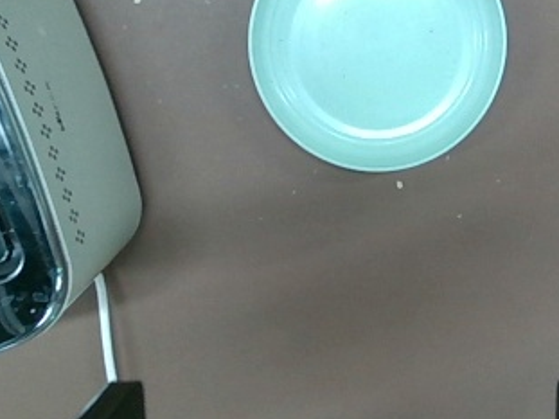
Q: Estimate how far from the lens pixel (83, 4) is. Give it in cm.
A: 54.9 centimetres
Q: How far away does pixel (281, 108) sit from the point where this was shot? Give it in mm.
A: 542 millimetres
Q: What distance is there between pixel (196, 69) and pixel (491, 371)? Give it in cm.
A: 36.0 centimetres
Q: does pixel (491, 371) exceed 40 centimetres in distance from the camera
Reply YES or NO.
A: YES
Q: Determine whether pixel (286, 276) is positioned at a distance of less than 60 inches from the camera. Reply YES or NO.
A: YES
